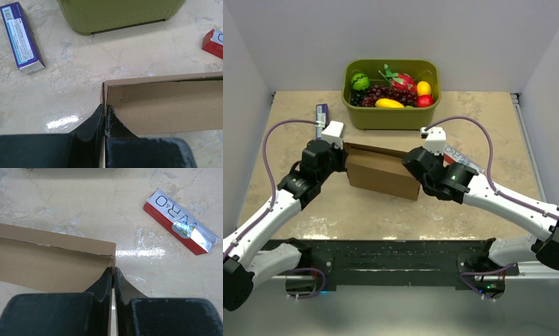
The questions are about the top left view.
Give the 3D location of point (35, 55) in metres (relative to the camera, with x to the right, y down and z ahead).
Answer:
(-0.182, -0.068, 0.311)

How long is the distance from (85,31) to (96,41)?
4.1cm

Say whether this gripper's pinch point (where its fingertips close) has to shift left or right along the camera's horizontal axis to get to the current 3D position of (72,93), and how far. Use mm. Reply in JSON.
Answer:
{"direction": "left", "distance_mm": 94}

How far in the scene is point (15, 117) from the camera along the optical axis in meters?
0.31

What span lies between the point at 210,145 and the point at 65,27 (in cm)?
49.0

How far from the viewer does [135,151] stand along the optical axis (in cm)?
3.1

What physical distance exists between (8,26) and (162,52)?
1.321ft

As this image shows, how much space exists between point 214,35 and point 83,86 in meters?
0.39

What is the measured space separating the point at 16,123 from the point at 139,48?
359mm

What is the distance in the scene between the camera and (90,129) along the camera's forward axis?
81mm

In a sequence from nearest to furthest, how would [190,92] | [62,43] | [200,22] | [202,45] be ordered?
[190,92]
[62,43]
[202,45]
[200,22]

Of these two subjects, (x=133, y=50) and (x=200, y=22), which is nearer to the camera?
(x=133, y=50)

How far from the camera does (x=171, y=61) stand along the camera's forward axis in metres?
0.38

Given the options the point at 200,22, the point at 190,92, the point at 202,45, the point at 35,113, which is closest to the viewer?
the point at 190,92

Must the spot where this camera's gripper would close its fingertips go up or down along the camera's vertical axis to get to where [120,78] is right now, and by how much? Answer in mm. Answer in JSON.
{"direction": "up", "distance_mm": 41}

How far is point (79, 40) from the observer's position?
0.38 meters

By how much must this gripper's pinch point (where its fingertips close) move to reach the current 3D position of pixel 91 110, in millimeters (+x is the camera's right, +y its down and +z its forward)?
(-44, 36, 177)

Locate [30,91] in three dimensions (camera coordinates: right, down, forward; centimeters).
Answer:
(-20.2, 1.5, 32.6)

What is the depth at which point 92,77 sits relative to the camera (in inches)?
13.77

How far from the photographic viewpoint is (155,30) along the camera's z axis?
40.9 cm

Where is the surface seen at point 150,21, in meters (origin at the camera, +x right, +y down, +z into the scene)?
(0.108, -0.185, 0.391)

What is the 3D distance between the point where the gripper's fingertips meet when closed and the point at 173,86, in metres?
0.09

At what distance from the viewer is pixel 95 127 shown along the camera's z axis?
3.35 inches

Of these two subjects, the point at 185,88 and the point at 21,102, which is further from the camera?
the point at 21,102

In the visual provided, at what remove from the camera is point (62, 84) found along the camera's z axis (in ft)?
1.11

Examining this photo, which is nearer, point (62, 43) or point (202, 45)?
point (62, 43)

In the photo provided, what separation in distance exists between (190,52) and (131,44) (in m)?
0.18
